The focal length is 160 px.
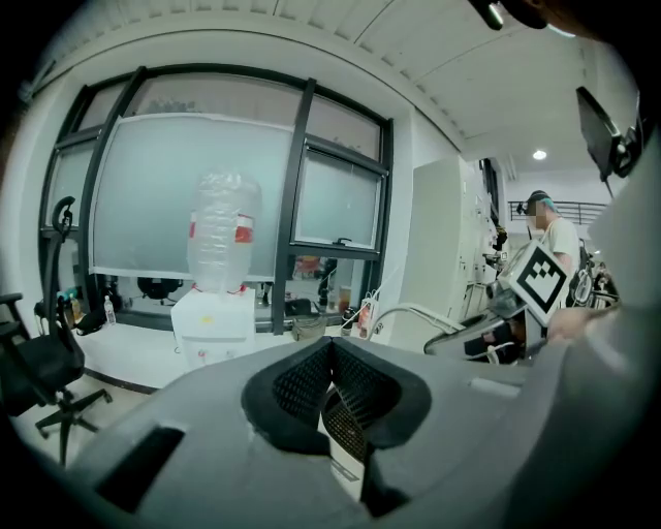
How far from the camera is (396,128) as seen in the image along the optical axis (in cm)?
131.7

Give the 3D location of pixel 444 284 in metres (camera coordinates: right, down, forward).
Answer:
(0.778, 0.160, 0.924)

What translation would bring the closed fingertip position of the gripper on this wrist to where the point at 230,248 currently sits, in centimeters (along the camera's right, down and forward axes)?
(-35.6, -9.8, 37.9)

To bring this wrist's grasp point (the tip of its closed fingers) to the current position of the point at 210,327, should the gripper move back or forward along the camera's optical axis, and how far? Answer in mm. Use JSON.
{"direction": "forward", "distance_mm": 330}

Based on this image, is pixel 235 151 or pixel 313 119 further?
pixel 313 119

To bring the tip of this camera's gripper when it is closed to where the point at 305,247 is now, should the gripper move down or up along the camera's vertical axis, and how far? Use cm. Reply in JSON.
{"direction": "up", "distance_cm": 15.9}

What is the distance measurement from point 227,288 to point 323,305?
1190 millimetres

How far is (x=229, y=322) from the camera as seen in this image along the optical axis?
470 millimetres

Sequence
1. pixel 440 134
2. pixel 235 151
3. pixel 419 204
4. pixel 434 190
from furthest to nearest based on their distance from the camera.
pixel 440 134 > pixel 419 204 > pixel 434 190 > pixel 235 151

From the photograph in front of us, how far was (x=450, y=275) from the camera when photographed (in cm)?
88.8

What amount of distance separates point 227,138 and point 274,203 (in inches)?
24.47

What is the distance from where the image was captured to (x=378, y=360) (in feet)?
0.23

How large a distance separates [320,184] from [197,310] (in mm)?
1176

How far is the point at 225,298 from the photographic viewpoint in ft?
1.74

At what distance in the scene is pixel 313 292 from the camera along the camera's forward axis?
5.027 feet

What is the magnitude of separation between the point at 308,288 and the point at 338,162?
47.21 inches

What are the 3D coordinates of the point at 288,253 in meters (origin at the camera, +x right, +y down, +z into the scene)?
(-0.307, -0.056, 1.111)

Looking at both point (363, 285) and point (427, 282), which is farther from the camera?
point (363, 285)

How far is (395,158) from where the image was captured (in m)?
1.35

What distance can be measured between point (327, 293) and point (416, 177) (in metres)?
1.40

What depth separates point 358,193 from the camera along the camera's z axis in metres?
1.37

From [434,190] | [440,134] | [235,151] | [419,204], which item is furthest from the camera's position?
[440,134]

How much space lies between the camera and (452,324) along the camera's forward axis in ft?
0.54

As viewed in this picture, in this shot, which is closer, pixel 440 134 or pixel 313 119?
pixel 313 119

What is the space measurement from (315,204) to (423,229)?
881 mm

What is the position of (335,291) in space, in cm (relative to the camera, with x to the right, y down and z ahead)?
(4.6, 32.9, 165.4)

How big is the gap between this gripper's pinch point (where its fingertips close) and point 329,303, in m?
1.59
